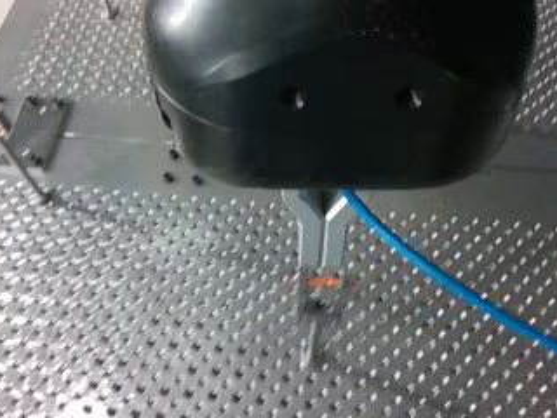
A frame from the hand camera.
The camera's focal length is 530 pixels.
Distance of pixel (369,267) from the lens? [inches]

20 inches

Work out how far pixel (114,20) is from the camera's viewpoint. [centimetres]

68 centimetres

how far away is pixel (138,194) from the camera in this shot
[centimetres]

54 centimetres

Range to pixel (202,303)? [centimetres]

48 centimetres

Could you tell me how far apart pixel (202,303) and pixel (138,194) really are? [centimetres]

14 centimetres

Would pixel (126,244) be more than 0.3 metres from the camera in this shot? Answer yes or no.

Yes

